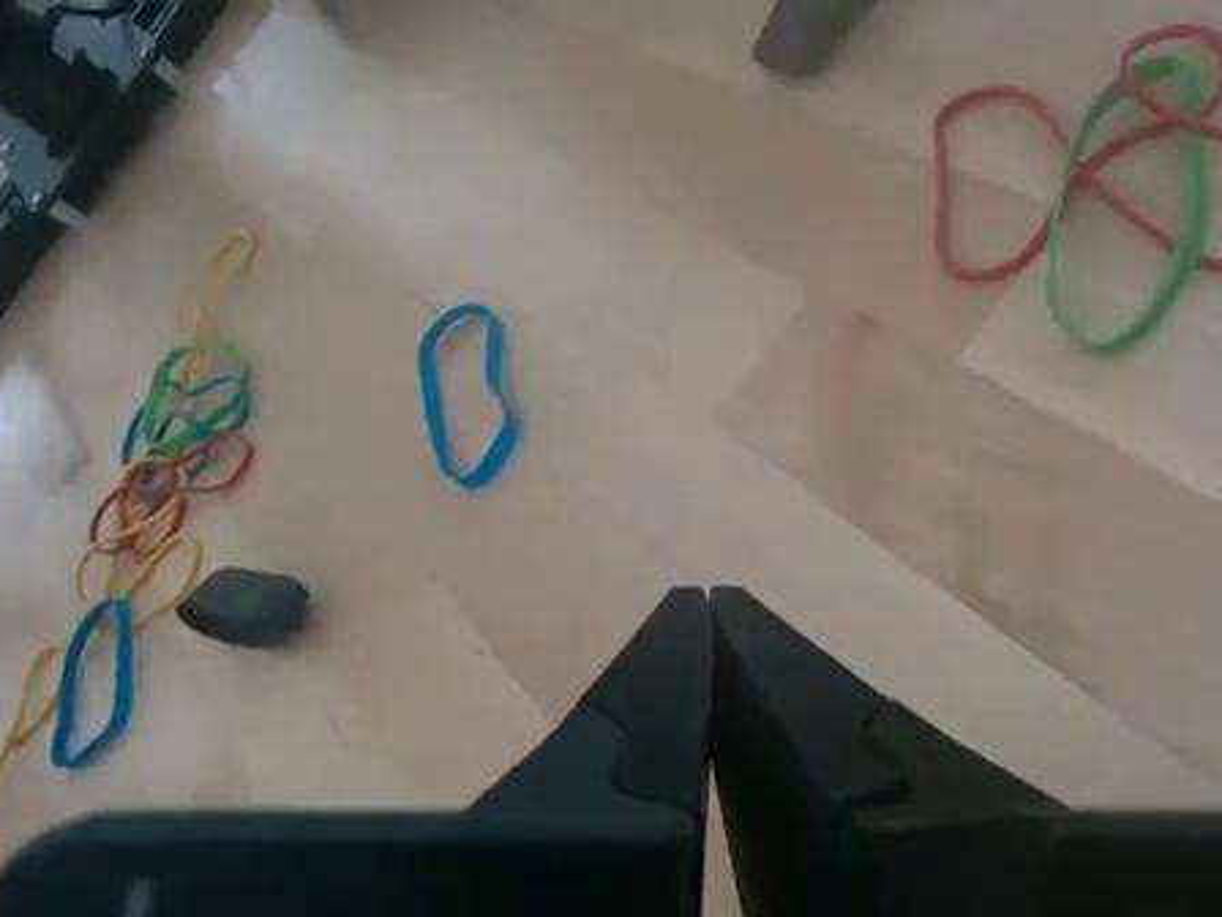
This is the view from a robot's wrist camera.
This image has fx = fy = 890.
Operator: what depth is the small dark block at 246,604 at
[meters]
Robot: Approximately 0.30 m.
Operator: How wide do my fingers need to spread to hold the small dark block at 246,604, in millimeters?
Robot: It measures about 25 mm.
